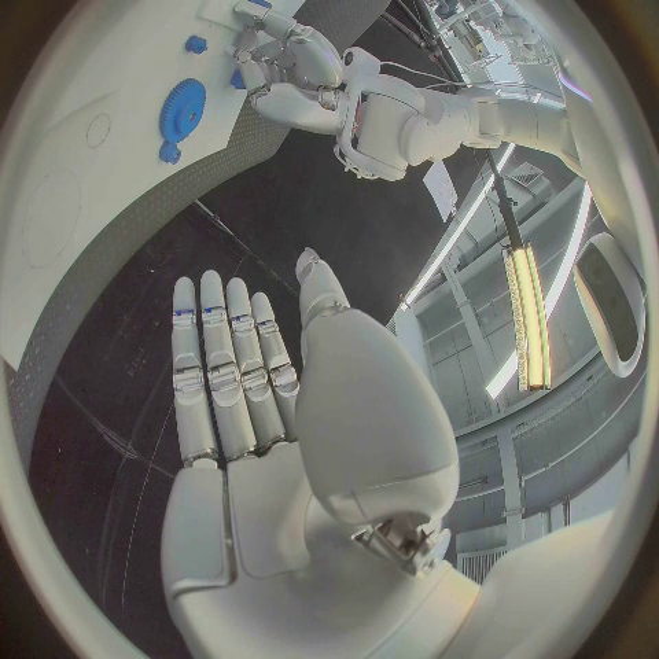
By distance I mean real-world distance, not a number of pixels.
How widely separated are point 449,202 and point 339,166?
0.781 m

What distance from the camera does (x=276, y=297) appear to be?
91.8 cm

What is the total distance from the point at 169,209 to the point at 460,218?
2884 millimetres

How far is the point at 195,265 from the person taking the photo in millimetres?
652

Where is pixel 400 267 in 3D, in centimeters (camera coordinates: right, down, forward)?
(48.7, -31.5, 111.0)

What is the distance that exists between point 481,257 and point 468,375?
1.471 m

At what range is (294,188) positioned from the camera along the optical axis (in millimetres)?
809

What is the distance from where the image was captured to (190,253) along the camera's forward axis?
0.638 m

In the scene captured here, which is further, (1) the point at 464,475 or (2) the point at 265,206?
(1) the point at 464,475

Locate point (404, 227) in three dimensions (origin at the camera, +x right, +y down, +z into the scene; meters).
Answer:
(0.483, -0.490, 0.999)

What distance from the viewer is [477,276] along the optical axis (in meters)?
2.299

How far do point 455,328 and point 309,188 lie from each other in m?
2.635

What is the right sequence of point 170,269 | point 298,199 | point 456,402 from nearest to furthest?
point 170,269 < point 298,199 < point 456,402

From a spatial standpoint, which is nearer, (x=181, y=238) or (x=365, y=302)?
(x=181, y=238)

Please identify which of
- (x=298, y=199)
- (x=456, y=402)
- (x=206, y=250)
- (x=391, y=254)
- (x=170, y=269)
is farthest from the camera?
(x=456, y=402)

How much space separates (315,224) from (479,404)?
2.616 meters

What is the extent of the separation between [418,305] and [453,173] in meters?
2.074

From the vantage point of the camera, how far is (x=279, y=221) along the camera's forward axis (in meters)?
0.862

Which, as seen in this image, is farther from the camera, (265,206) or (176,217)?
(265,206)

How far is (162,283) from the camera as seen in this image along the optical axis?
53.8 centimetres

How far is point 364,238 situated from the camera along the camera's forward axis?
988mm

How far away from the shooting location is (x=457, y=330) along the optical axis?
2352 mm

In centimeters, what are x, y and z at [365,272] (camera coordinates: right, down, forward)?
(25.0, -26.9, 108.2)
